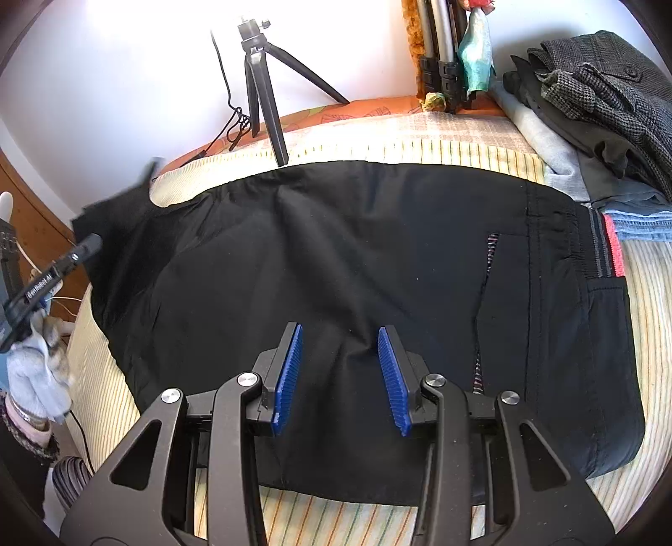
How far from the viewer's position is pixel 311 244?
0.632 feet

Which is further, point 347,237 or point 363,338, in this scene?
point 347,237

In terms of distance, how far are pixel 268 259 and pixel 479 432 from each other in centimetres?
17.9

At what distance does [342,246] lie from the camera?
0.182m

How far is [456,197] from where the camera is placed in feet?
0.564

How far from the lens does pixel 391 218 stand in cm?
18.2

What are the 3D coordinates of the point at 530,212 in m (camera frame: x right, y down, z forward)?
(0.134, -0.037, 0.142)

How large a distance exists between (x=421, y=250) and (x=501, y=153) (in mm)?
150

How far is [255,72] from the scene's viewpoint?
0.238 meters

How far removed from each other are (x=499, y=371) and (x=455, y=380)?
24 millimetres

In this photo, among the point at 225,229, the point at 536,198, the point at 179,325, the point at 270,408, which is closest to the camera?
the point at 270,408

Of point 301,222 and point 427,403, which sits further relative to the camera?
point 301,222

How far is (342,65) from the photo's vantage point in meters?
0.300

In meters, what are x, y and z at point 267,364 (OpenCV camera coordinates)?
(-0.026, 0.037, 0.090)

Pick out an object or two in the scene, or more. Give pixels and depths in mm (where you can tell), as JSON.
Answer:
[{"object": "cream striped bedspread", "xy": [461, 151], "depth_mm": 214}, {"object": "small black tripod", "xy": [265, 88], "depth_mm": 247}, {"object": "waistband", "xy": [604, 243]}]

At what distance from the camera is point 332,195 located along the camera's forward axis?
0.213 metres

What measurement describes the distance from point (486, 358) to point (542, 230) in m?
0.095

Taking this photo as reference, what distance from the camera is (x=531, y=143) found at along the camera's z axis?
0.616 ft
